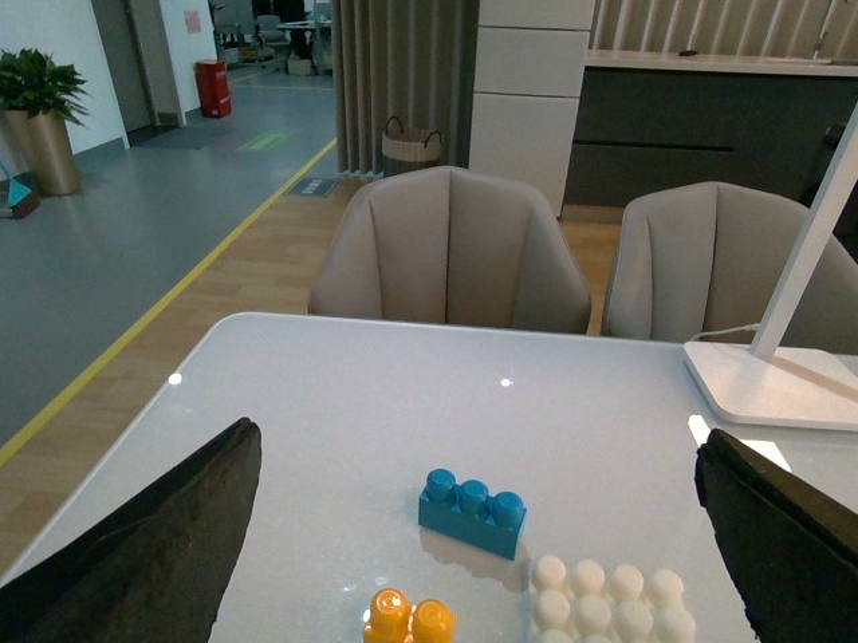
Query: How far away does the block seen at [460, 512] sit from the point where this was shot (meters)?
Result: 0.474 meters
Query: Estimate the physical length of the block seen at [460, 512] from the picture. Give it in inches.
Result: 3.6 inches
